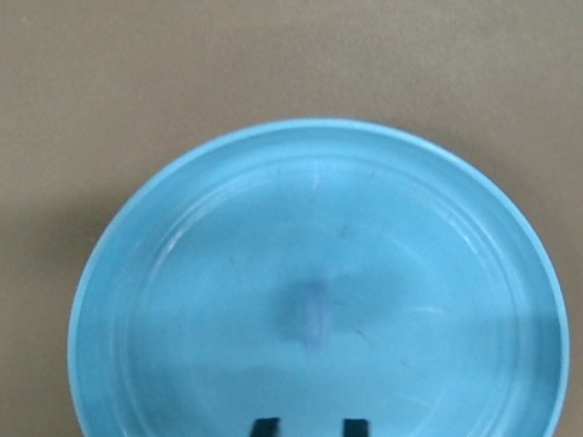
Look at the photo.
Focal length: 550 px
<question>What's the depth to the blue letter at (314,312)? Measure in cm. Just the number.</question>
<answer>23</answer>
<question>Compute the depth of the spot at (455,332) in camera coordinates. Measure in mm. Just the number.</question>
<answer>224</answer>
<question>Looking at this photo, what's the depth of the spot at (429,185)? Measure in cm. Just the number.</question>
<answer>21</answer>
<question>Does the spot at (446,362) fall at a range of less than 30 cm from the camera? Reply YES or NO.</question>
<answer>YES</answer>
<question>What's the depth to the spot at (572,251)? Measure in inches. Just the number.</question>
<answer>9</answer>
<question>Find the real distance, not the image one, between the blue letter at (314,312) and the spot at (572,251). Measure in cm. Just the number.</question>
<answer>11</answer>
